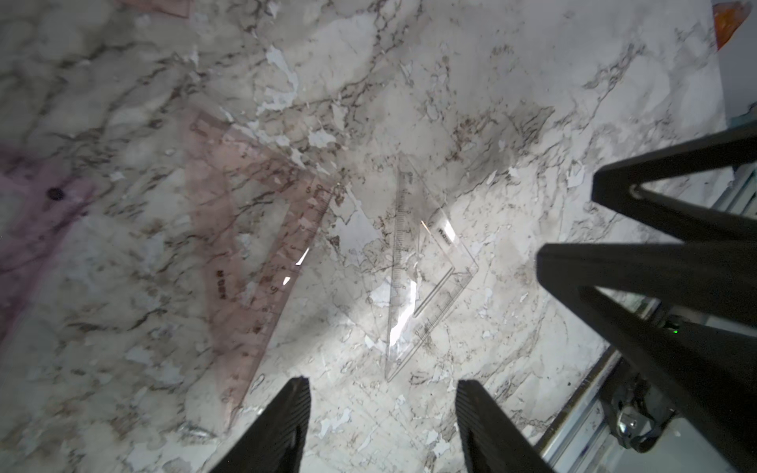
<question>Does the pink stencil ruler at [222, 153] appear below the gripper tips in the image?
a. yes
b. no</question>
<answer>b.</answer>
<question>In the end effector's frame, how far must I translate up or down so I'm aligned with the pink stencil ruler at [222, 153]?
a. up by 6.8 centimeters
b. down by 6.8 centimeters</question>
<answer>a.</answer>
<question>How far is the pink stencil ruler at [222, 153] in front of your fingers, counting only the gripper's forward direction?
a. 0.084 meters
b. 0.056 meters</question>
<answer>b.</answer>
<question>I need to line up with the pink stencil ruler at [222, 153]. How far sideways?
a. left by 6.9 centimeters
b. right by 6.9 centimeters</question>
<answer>a.</answer>
